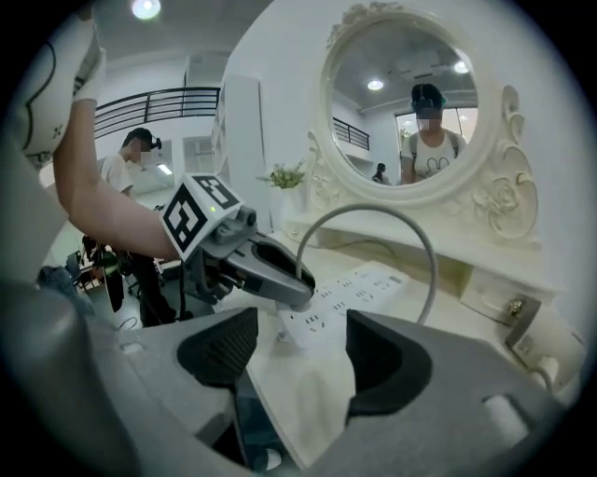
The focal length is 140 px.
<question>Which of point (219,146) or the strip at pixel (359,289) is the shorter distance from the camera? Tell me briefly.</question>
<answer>The strip at pixel (359,289) is nearer.</answer>
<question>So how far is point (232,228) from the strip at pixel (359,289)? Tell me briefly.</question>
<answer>They're about 7.7 inches apart.</answer>
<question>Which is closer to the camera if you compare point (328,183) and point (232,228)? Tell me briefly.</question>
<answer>Pretty sure it's point (232,228).</answer>
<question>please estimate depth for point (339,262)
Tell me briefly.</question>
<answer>About 14.1 inches.</answer>
